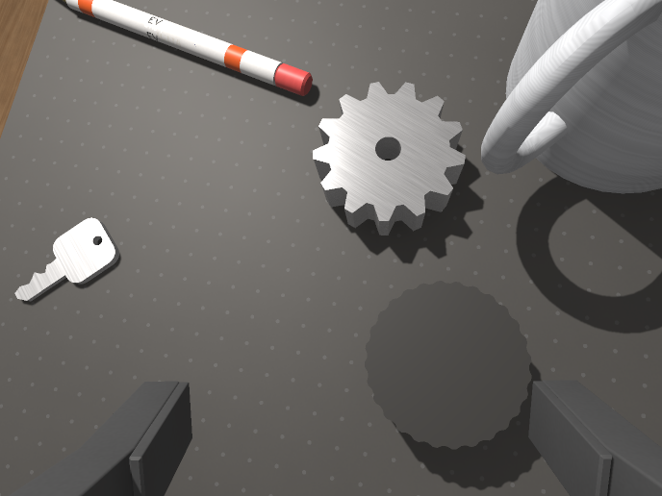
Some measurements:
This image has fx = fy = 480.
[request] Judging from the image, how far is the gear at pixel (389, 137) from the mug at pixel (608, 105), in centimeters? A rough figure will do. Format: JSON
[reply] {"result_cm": 7}
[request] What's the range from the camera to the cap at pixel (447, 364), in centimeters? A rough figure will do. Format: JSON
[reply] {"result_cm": 15}
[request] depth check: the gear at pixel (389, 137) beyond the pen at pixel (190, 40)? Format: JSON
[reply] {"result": false}
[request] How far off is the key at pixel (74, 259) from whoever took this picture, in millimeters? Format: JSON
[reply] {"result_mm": 195}
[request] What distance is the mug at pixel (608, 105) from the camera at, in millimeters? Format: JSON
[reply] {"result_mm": 139}
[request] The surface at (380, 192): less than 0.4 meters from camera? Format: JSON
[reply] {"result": true}
